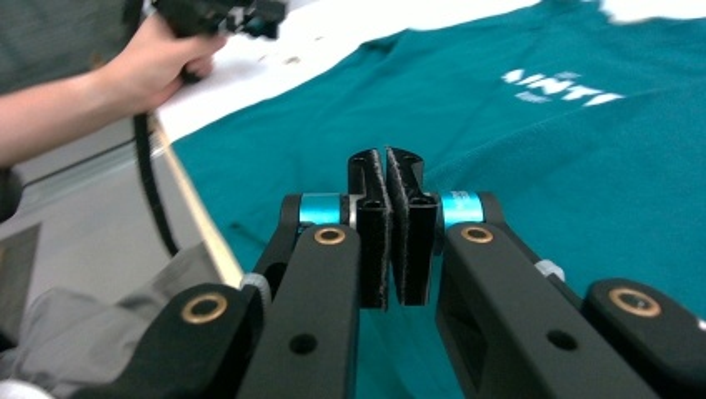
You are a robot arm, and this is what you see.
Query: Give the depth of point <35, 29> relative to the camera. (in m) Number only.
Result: 1.574
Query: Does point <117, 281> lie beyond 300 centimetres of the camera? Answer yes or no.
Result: No.
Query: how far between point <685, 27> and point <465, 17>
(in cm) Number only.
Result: 20.7
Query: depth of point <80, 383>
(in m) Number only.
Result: 0.247
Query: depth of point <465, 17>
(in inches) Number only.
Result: 17.1
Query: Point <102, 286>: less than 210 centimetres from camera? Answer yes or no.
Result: Yes.
